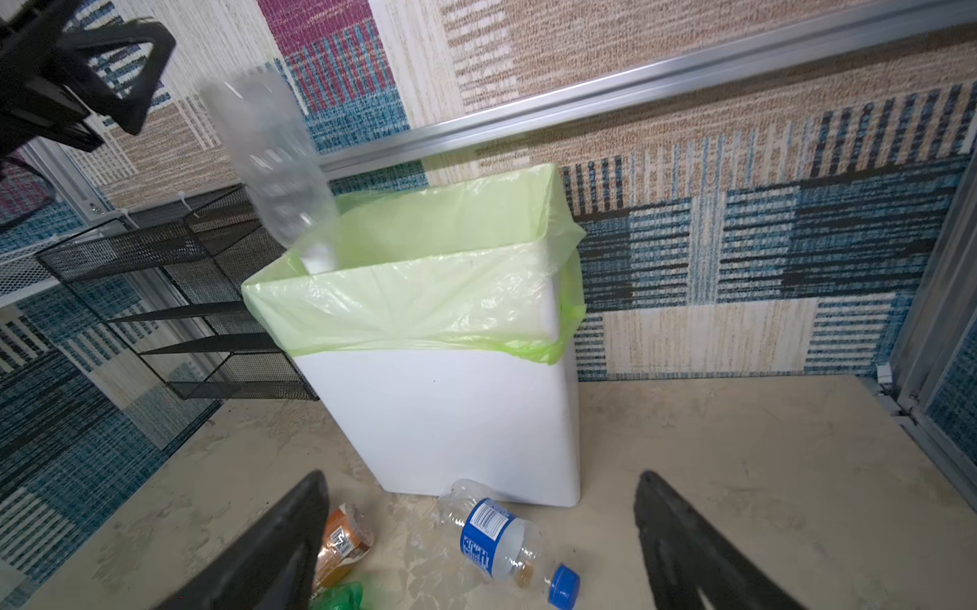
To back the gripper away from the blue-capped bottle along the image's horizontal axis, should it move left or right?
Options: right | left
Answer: left
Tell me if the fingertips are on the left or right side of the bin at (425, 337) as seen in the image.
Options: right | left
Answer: right
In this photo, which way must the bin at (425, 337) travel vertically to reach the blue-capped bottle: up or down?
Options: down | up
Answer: down
